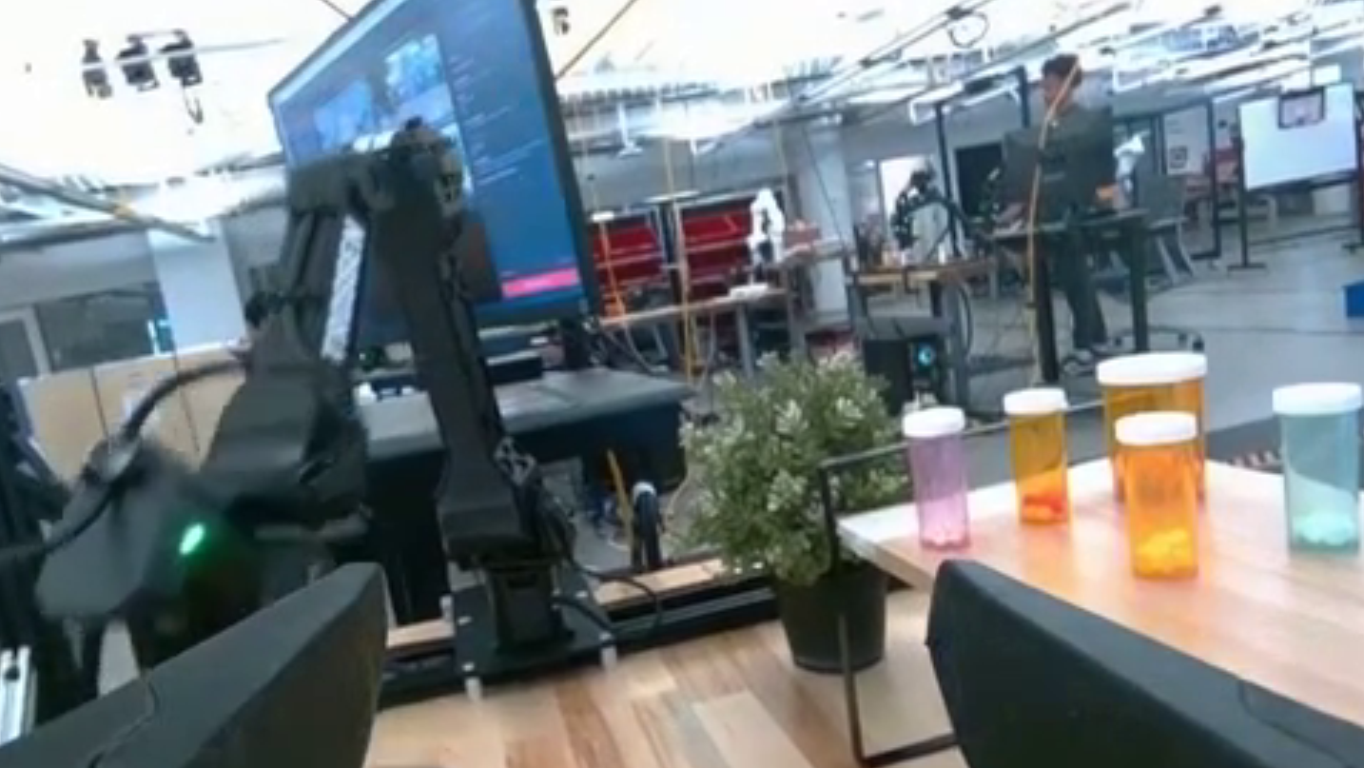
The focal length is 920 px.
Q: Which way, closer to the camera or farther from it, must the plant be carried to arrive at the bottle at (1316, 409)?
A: Closer.
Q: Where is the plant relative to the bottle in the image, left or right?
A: Left.
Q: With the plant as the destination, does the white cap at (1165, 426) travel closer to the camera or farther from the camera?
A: Farther.
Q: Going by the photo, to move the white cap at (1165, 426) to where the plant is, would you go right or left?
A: Left.
